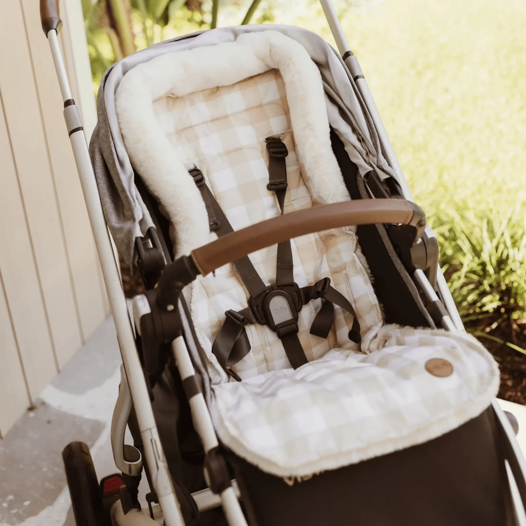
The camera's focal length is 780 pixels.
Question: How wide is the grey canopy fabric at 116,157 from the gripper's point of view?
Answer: 41.2 cm

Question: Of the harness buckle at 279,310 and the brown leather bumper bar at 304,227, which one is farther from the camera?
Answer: The harness buckle

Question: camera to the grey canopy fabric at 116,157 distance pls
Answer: 111.8 cm

